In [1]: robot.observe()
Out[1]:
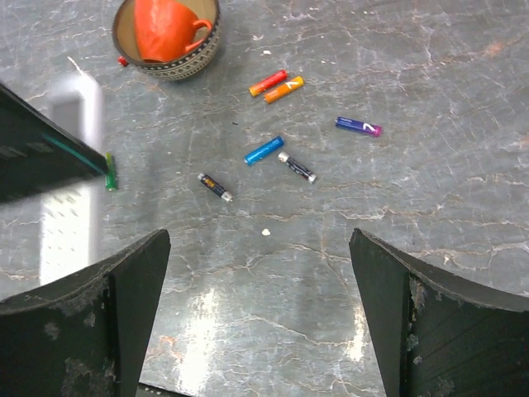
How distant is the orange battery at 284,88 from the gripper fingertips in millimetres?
227

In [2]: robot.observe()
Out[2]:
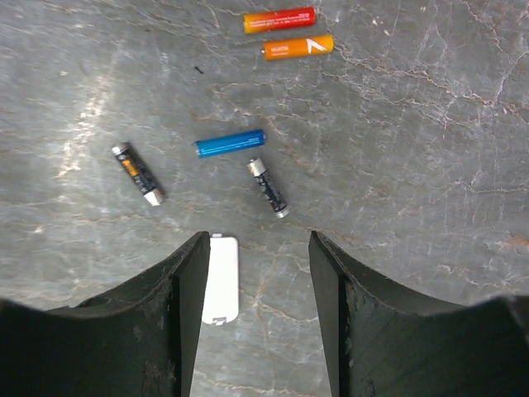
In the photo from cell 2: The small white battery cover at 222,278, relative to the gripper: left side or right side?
left

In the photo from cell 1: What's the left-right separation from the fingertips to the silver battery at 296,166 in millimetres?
right 36

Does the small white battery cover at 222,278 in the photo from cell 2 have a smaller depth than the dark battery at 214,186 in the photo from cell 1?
Yes

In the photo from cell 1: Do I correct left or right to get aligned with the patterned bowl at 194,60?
left

